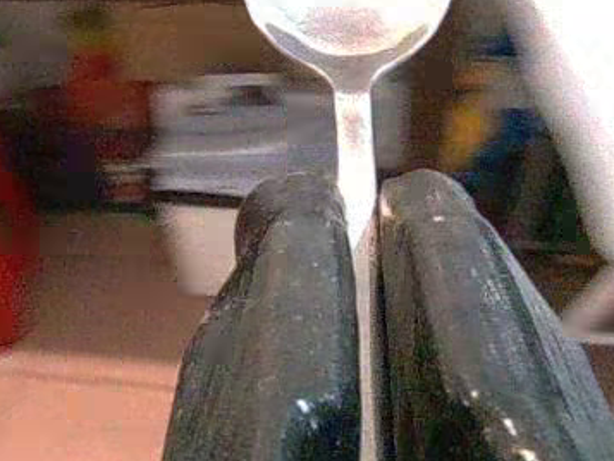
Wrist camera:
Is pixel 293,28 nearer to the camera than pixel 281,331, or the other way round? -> pixel 281,331
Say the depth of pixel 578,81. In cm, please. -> ~33.8 centimeters
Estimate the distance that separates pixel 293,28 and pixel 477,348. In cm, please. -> ~7.4 centimeters
